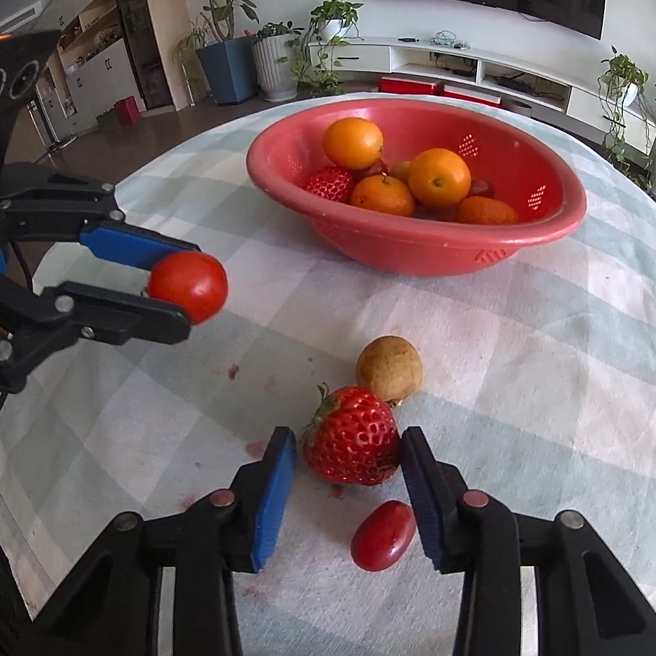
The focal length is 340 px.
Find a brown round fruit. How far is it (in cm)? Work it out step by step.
Pixel: (389, 368)
Opposite edges: (362, 350), (420, 387)
Apparent size = √((420 − 362)² + (387 − 350)²) = 69 px
Actual size ≈ 2.7 cm
Distance from the camera = focal length × actual size ÷ apparent size = 340 × 2.7 ÷ 69 = 13.3 cm
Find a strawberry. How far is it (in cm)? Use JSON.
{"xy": [352, 436], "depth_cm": 10.3}
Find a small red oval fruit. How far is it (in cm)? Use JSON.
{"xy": [381, 535], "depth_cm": 9.8}
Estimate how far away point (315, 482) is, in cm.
12.4
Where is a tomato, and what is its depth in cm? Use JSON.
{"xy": [187, 285], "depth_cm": 11.2}
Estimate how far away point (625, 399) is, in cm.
12.8
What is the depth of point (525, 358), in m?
0.14
